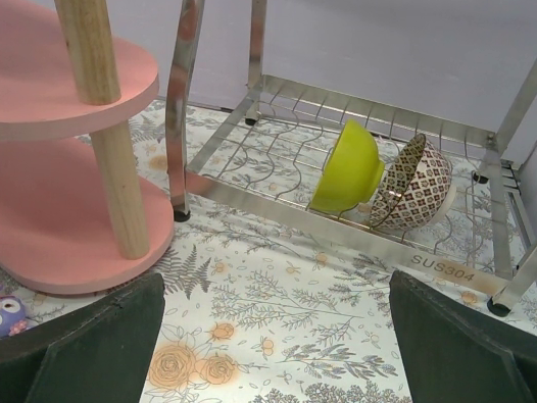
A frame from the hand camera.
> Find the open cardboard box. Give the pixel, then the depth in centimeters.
no open cardboard box in this image
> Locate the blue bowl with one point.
blue bowl not visible
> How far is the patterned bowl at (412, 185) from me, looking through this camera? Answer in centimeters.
39.9cm
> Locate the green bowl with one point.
(346, 169)
